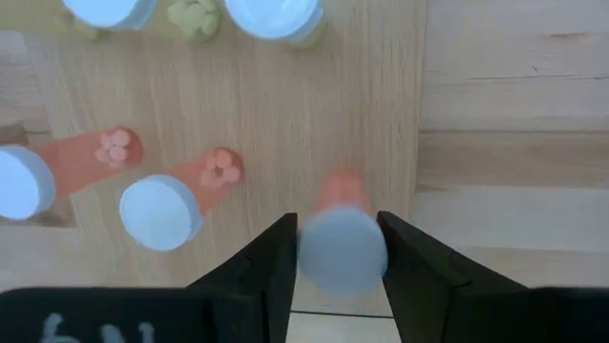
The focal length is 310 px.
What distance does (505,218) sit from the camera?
19.7cm

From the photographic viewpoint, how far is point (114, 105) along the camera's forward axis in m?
0.160

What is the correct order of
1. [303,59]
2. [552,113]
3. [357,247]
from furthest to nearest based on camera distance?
[552,113] > [303,59] > [357,247]

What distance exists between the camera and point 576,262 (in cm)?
20.0

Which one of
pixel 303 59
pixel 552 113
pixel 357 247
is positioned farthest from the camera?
pixel 552 113

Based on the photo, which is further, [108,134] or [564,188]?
[564,188]

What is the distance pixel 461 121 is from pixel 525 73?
0.041 m

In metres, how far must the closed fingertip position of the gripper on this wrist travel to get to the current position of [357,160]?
0.050

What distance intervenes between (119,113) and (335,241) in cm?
13.9

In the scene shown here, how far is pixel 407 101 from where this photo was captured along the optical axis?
14.0cm

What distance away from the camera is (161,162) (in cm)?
16.6

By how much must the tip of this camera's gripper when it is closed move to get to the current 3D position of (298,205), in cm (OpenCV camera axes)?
(-1.5, -0.2, 5.3)

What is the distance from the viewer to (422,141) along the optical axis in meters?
0.190

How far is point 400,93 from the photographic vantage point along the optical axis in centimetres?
13.9

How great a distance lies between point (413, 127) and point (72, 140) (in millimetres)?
154

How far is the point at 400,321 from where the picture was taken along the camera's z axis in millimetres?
83

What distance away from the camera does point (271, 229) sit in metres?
0.090

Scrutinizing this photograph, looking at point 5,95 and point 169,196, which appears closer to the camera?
point 169,196

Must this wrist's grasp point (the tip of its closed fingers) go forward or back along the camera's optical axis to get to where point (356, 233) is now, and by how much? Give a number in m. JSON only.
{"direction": "back", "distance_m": 0.022}

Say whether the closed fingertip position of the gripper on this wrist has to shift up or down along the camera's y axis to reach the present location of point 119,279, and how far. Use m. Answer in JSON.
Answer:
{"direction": "down", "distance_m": 0.049}

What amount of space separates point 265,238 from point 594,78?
20.1 centimetres

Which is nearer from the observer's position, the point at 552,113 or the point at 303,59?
the point at 303,59

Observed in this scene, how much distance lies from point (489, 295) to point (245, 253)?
5.0cm

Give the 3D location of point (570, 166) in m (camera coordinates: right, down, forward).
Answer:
(0.158, -0.004, 0.183)

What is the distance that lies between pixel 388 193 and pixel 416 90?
2.01 inches

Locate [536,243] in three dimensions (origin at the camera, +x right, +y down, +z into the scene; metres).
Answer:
(0.150, 0.046, 0.199)

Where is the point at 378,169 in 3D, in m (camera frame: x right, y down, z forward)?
(0.035, -0.002, 0.151)
